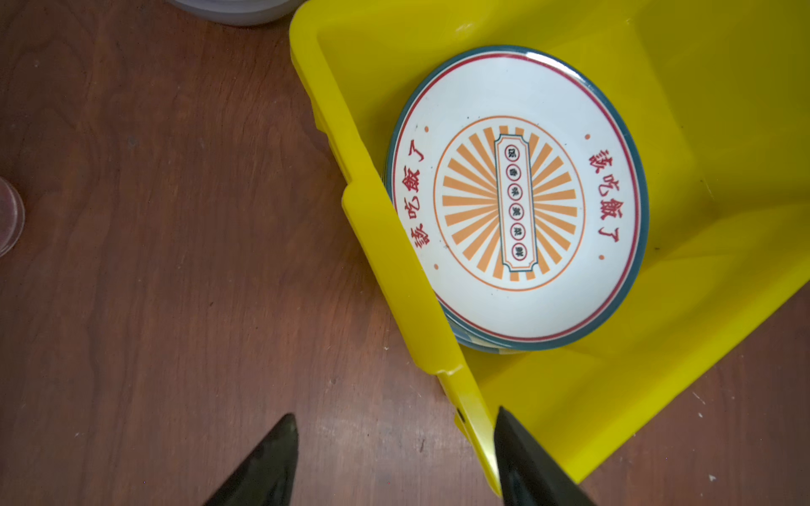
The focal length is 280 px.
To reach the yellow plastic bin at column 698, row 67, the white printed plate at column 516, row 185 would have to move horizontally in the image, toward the right.
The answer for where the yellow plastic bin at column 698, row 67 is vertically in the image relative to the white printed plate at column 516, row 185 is up.
